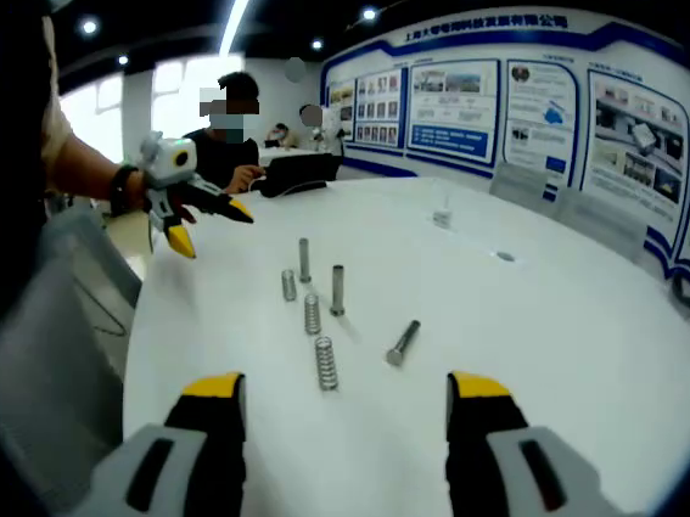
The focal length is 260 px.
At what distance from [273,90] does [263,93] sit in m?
0.193

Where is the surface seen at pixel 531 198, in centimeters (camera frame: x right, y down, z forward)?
(137.8, -43.8, 149.2)

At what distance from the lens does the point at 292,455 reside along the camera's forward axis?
13.5cm

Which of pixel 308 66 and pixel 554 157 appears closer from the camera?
pixel 554 157

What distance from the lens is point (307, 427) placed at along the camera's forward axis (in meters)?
0.156

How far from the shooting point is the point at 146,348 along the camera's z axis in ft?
0.647

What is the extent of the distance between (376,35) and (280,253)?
3.919m

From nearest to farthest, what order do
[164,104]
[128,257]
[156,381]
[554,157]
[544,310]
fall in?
[156,381] < [544,310] < [554,157] < [128,257] < [164,104]

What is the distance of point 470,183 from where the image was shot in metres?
2.221

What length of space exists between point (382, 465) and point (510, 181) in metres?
2.095

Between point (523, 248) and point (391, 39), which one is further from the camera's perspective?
point (391, 39)

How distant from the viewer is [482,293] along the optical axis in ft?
1.034

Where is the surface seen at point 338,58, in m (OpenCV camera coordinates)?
(-0.119, -3.560, 3.549)

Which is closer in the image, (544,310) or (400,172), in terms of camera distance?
(544,310)

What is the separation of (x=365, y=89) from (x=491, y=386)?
4.045 meters

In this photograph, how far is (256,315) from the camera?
0.874 feet

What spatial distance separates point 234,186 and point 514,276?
0.790 m

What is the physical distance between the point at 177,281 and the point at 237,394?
1.018 ft

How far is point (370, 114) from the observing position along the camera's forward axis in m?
3.279

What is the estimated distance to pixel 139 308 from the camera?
0.250 meters

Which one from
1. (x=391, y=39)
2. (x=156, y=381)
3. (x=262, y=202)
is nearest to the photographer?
(x=156, y=381)

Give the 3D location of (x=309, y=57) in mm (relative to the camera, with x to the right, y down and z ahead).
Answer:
(-707, -3948, 3862)

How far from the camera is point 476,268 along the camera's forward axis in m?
0.378
